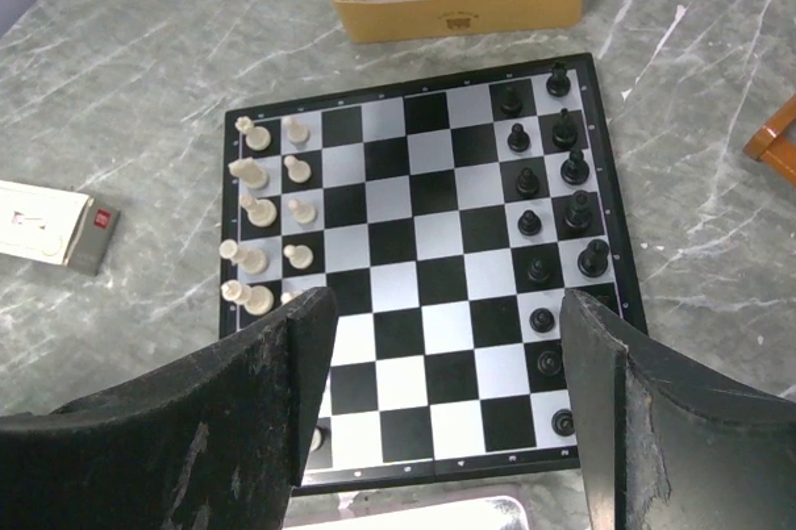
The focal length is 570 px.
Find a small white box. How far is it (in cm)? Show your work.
Location: (45, 225)
Edge pixels: (22, 257), (38, 186)
Apparent size = sqrt((38 - 22)^2 + (257 - 186)^2) = 73 px
Physical size ≈ 5.3 cm
Depth = focal length * physical size / apparent size = 570 * 5.3 / 73 = 41.4 cm
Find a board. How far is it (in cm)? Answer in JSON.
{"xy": [444, 400], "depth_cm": 35.9}
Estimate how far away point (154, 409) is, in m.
0.069
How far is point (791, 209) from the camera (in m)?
0.385
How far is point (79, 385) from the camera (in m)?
0.409
